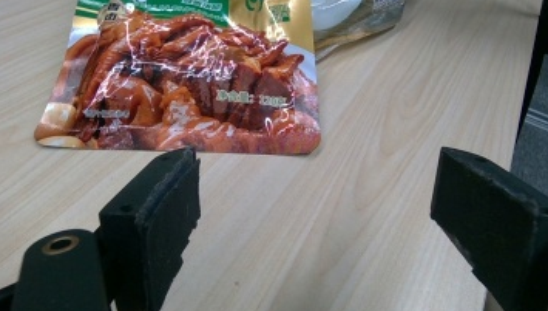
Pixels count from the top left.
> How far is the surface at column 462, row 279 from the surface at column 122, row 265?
15.3 cm.
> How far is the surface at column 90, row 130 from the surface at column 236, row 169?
8.7 cm.
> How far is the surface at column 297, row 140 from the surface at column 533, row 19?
29.5 cm.
